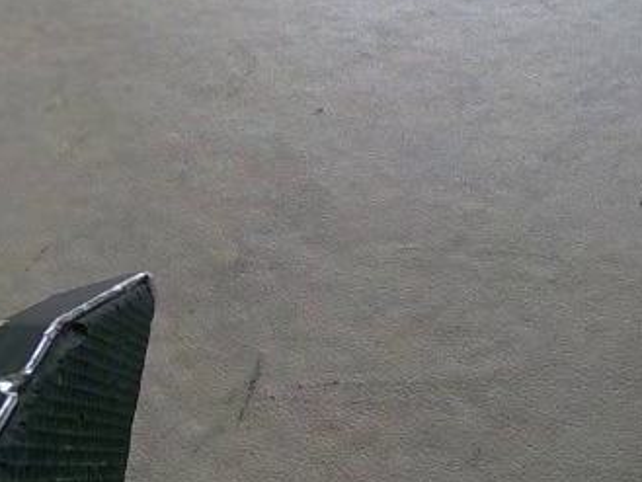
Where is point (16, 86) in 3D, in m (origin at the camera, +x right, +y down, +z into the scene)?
(-0.068, -0.035, 0.175)

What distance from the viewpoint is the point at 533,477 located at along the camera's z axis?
0.327 feet

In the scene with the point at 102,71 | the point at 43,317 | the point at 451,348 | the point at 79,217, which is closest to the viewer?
the point at 43,317

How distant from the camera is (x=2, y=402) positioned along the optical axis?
0.225 ft

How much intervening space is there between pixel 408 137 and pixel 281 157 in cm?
2.4

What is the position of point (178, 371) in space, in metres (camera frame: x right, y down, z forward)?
(-0.021, 0.019, 0.117)

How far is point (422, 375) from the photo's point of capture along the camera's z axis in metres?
0.113

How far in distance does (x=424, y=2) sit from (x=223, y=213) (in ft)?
0.245

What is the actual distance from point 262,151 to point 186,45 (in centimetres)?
4.4

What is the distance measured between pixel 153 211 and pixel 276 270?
2.9 centimetres

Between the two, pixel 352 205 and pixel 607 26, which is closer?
pixel 352 205

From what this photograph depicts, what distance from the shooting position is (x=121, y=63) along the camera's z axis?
176mm

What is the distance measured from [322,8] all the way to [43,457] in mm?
133

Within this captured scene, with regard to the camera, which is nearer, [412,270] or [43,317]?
[43,317]

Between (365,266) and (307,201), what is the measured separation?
19mm

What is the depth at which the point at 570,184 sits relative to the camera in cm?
13.0

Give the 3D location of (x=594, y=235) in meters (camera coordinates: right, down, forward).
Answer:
(0.044, -0.001, 0.121)

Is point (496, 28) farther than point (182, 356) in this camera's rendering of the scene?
Yes

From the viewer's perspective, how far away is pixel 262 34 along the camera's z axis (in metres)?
0.175

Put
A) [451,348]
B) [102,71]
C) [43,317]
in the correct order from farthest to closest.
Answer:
[102,71], [451,348], [43,317]

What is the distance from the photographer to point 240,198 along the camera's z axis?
14.1 centimetres

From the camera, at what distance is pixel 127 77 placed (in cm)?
17.2

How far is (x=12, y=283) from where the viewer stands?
133 mm
